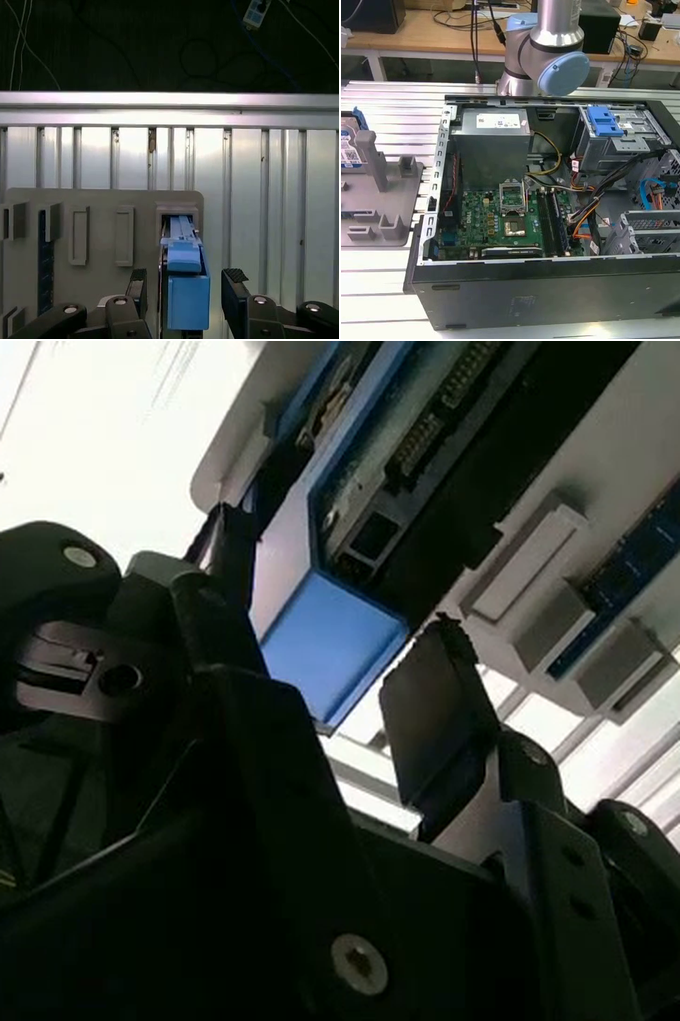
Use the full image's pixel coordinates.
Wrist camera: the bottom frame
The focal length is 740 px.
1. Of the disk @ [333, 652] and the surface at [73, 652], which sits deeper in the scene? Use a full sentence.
Comparing how far the disk @ [333, 652] and the surface at [73, 652] are from the camera, the farther is the disk @ [333, 652].
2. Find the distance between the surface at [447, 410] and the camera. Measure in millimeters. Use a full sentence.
The surface at [447, 410] sits 119 mm from the camera.
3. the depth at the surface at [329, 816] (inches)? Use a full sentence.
The surface at [329, 816] appears at a camera distance of 3.1 in.
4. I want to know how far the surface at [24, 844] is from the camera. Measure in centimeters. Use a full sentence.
The camera sees the surface at [24, 844] at a depth of 121.6 cm.
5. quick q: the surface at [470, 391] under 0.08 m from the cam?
no
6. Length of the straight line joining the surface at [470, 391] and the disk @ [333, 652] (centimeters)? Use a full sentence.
The actual distance between the surface at [470, 391] and the disk @ [333, 652] is close to 5.0 cm.
